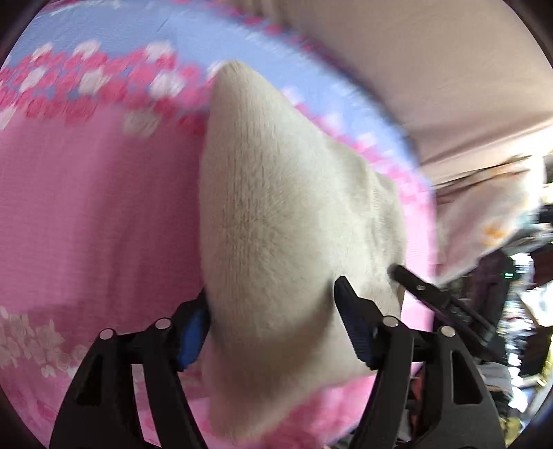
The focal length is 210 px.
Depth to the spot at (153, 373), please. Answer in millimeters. It's 46 mm away.
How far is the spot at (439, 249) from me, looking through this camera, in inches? 23.7 in, roughly.
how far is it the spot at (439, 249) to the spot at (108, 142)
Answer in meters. Straight line: 0.888 m.
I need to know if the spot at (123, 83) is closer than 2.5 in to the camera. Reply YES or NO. NO.
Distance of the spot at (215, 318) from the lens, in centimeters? Estimated at 9.5 cm.
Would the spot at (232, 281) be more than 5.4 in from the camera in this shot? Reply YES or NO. NO.
